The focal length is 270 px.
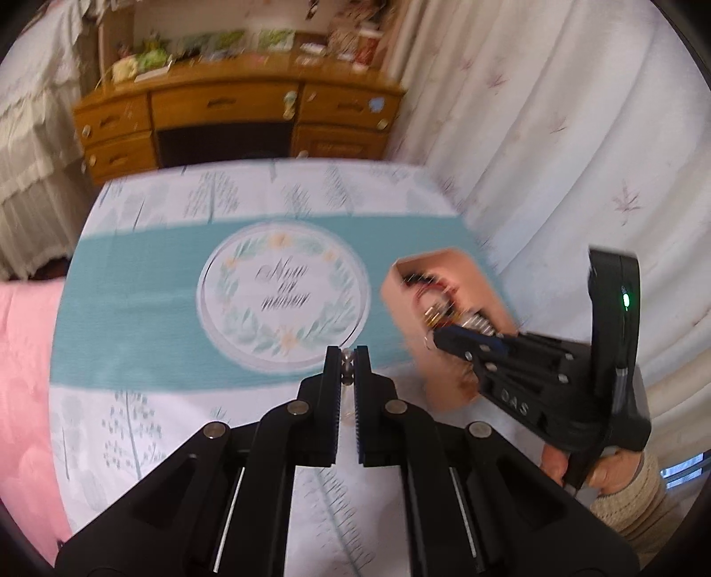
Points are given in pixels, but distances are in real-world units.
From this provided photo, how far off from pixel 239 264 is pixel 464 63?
0.75 meters

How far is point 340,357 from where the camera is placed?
0.11 m

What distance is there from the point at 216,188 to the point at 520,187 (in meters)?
0.57

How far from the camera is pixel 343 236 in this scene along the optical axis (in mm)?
383

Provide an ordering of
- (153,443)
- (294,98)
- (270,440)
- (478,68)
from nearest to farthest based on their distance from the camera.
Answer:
(270,440), (153,443), (478,68), (294,98)

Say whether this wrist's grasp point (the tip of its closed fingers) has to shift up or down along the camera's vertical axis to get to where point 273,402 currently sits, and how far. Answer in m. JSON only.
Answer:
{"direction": "down", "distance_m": 0.085}

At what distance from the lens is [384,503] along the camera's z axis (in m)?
0.20

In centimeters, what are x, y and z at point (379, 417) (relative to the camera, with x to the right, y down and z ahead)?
(1.0, 4.2, 7.5)

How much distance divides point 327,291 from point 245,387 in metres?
0.15

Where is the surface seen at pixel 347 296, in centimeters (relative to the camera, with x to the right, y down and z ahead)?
(-0.1, 2.1, 32.9)

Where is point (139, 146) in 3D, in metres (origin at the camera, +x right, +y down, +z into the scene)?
(-0.726, -0.462, 0.658)

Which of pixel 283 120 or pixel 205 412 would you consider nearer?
pixel 205 412

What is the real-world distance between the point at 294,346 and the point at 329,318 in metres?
0.05

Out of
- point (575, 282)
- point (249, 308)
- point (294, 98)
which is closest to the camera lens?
point (249, 308)

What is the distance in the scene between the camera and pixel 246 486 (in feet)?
0.15

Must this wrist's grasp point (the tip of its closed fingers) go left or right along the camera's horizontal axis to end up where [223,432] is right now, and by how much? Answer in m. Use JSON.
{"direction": "left", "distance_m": 0.035}

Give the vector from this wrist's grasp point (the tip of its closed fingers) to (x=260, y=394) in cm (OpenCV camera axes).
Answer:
(-8.6, 7.8, 11.1)

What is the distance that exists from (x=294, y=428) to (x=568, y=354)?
0.19m

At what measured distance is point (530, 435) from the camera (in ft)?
0.87

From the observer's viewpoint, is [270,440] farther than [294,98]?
No

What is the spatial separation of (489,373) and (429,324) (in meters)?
0.18

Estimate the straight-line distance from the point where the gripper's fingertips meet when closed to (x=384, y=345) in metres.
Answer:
0.18

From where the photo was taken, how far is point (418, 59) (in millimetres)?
683

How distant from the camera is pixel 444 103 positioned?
0.64 meters

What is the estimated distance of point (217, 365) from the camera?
0.25m

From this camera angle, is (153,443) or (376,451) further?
(153,443)

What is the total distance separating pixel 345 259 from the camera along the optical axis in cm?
36.1
